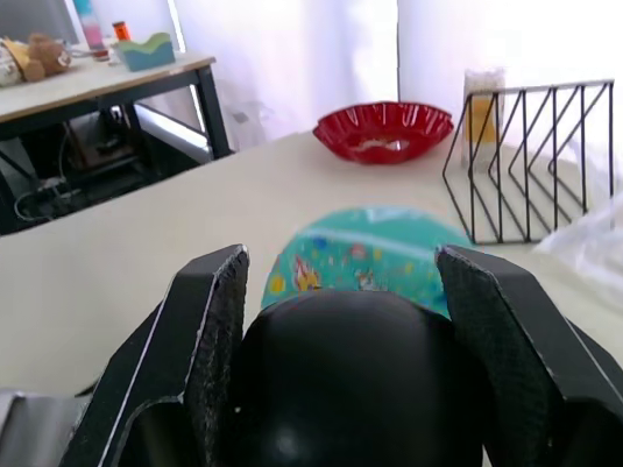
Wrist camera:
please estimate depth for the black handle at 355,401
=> About 2.6 inches
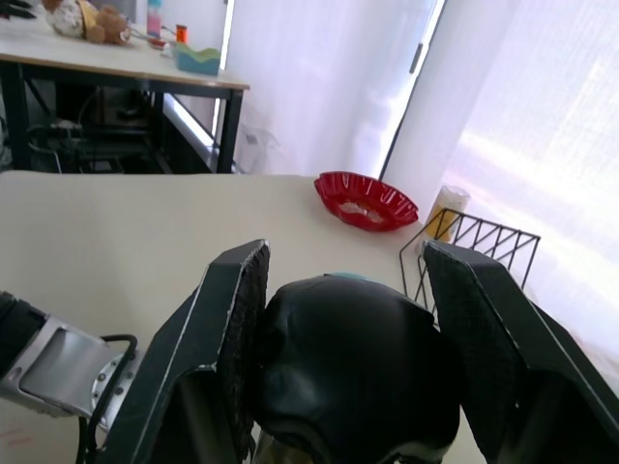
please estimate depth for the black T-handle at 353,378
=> About 2.6 inches
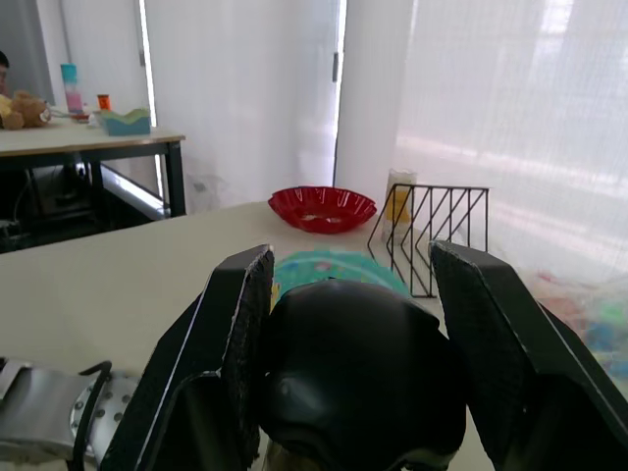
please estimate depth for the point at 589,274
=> About 27.5 inches
